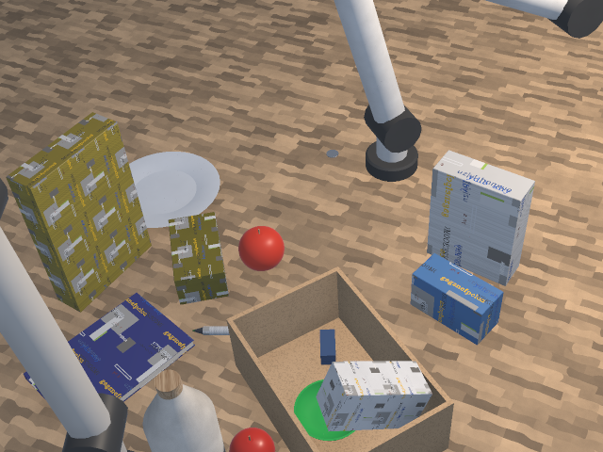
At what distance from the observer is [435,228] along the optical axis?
138.6cm

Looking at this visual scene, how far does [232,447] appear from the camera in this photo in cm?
112.8

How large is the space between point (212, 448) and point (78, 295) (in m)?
0.515

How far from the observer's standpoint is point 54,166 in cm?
122.2

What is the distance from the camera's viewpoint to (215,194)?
1.571 m

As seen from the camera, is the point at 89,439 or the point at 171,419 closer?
the point at 171,419

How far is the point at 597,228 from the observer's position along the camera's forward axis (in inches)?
57.47

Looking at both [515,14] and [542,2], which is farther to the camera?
[515,14]

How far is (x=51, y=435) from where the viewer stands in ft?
3.997

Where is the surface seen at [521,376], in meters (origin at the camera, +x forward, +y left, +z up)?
(1.242, -0.345, -0.236)

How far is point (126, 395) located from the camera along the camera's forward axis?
1253 millimetres

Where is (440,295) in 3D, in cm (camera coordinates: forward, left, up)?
(128.1, -22.5, -11.2)

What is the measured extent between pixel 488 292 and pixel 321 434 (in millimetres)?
348

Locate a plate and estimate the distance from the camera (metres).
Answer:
(173, 185), 1.613 metres

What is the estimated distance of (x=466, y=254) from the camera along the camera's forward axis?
1.381 meters

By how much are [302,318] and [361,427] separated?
25.2 centimetres

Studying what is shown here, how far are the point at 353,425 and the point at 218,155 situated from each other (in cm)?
77.2

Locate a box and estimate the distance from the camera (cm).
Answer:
(82, 209), 130.0 cm
